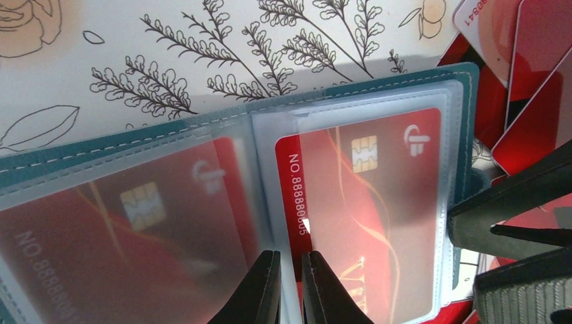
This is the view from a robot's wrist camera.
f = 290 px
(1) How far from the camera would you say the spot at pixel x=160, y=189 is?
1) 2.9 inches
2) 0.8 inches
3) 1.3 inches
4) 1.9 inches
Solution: 1) 2.9 inches
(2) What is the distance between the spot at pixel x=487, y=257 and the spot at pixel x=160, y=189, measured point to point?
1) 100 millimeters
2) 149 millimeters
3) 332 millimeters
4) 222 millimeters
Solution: 2) 149 millimeters
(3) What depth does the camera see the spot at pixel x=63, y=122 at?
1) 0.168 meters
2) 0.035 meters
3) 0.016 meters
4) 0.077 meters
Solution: 4) 0.077 meters
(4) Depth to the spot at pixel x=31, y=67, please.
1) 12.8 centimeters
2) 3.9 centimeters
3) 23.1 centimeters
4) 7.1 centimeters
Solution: 4) 7.1 centimeters
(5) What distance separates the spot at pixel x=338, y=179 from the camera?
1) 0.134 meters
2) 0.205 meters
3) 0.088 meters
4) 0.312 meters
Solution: 3) 0.088 meters
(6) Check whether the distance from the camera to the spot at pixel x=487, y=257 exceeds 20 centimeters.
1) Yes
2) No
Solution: 2) No
